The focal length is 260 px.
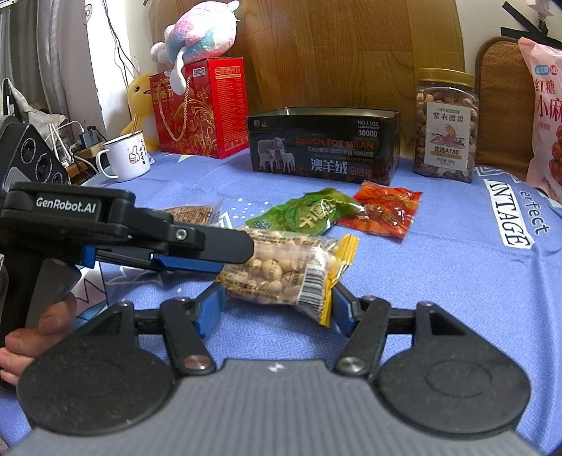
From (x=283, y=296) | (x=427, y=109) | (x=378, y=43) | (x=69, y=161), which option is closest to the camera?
(x=283, y=296)

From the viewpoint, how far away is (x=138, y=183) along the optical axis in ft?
1.370

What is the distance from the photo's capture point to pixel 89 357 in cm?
4.8

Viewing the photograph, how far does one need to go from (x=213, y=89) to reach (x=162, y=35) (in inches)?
14.74

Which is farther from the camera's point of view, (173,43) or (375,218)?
(173,43)

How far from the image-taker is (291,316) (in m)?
0.145

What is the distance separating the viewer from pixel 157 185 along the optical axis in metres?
0.387

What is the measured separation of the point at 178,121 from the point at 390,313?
1.736ft

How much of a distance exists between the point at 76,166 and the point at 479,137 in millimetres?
1024

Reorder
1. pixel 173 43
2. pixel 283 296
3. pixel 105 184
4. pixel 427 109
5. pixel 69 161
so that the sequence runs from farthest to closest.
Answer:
pixel 69 161 > pixel 105 184 > pixel 173 43 > pixel 427 109 > pixel 283 296

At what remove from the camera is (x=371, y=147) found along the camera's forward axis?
0.275 meters

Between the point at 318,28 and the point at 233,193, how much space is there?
34.2 cm

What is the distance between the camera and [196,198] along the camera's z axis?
30.9cm

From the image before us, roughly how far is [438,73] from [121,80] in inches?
34.06

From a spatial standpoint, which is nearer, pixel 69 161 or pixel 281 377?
pixel 281 377

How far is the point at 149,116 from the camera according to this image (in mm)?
538

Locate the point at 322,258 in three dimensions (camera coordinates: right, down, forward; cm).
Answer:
(2.5, 1.8, 13.3)

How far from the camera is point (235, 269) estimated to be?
148mm

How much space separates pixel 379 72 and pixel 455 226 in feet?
1.006

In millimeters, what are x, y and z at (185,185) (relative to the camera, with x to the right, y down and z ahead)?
(-127, -55, 360)

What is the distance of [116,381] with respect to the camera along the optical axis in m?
0.043

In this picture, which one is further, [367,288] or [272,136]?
[272,136]

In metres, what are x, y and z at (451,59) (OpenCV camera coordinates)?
(0.282, -0.261, 0.277)
